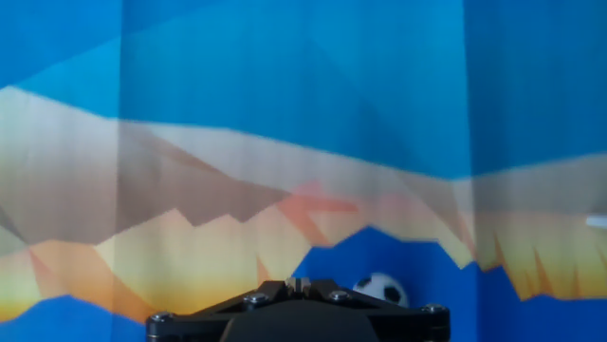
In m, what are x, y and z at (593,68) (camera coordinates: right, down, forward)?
(0.185, -0.063, 0.277)

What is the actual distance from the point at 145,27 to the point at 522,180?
10.48 inches

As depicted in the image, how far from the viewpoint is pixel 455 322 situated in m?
0.271

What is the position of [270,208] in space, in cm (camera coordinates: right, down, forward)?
(-2.3, 2.7, 28.0)

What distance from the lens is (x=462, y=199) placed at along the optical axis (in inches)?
10.85

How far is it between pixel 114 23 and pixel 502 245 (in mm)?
293

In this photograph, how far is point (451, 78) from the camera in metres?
0.280

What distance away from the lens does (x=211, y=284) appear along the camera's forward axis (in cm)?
27.8

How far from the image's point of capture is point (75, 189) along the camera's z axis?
284mm

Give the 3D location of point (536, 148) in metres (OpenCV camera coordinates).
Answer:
(0.147, -0.012, 0.276)

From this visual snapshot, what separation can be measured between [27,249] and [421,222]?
259 millimetres

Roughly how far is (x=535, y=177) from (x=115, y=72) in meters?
0.282

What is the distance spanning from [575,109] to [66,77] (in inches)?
13.13

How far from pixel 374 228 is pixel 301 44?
0.130 m

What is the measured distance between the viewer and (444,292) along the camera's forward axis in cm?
27.3

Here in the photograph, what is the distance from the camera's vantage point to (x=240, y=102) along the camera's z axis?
28.4cm

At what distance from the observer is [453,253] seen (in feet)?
0.899

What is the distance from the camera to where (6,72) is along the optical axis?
0.948 feet
